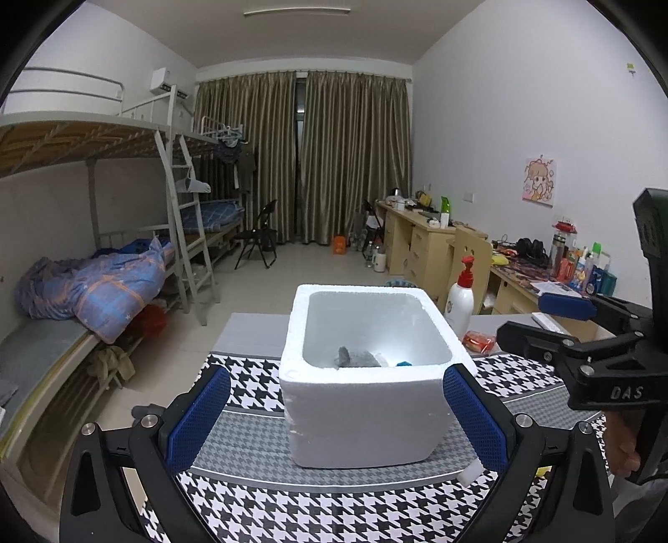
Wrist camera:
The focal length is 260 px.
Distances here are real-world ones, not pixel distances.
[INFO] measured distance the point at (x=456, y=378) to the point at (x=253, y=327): 49.6 centimetres
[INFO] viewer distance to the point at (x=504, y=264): 106.0 centimetres
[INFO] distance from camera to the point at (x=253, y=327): 53.3 centimetres
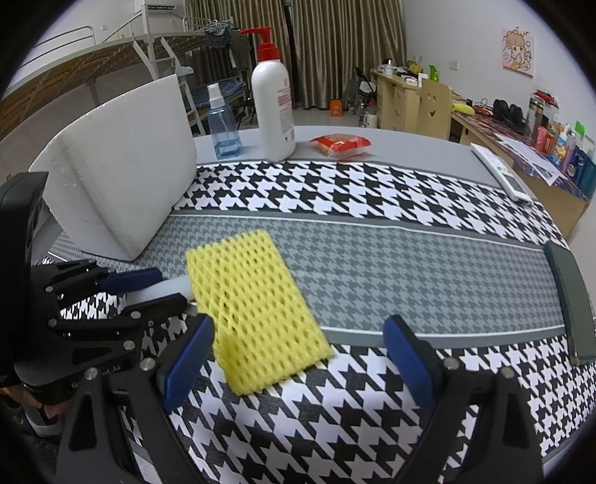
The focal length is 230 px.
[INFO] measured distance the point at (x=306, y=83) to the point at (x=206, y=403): 386.5 centimetres
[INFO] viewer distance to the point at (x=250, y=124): 278.5 centimetres
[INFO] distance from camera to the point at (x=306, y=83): 283.5 centimetres
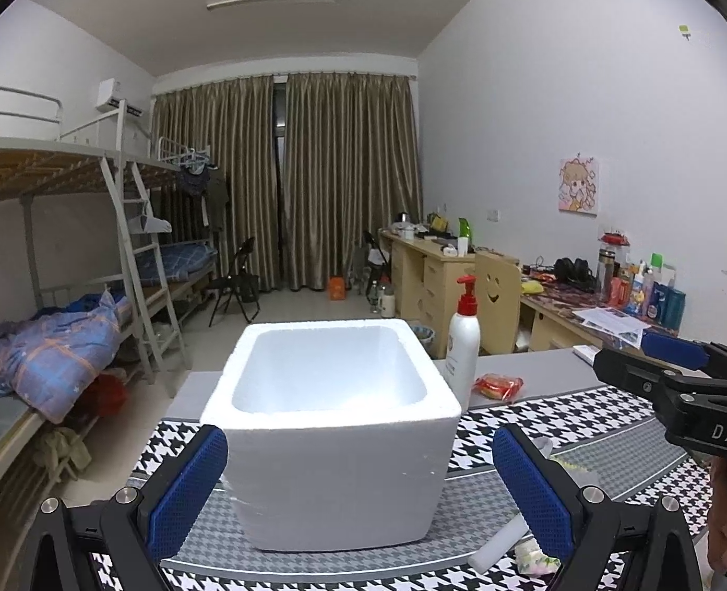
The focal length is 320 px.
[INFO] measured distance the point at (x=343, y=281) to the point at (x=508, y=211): 197.8 centimetres
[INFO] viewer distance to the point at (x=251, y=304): 336.7 centimetres
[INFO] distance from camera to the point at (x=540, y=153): 163.1 centimetres
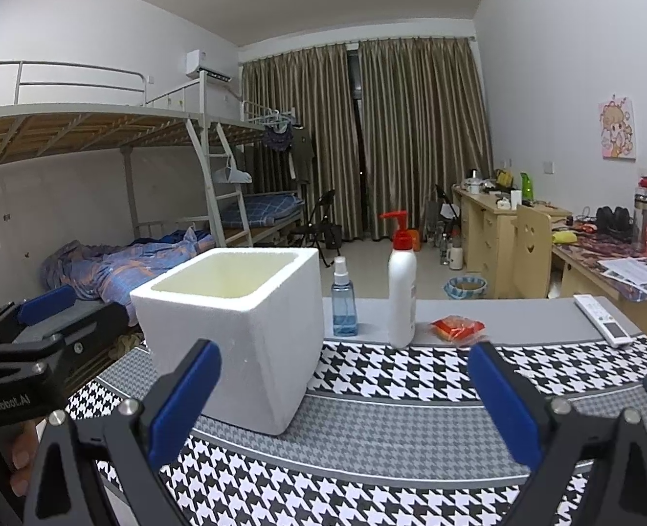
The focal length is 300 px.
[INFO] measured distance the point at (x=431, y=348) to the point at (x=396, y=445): 18.9 centimetres
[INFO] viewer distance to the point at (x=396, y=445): 26.2 centimetres
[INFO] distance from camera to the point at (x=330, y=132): 371.8 centimetres
